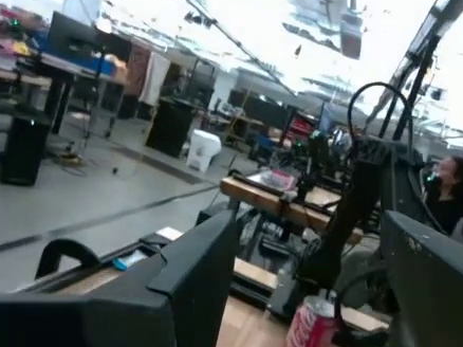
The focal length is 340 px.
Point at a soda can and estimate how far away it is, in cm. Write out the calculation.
Location: (313, 328)
Edge pixels: (292, 323), (331, 337)
Size in the image = sqrt((331 - 292)^2 + (337 - 323)^2) = 41 px
Real size ≈ 6.1 cm
Depth = focal length * real size / size in the image = 340 * 6.1 / 41 = 50.6 cm
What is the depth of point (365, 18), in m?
4.548
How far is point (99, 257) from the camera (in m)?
0.637
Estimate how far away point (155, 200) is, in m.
3.703
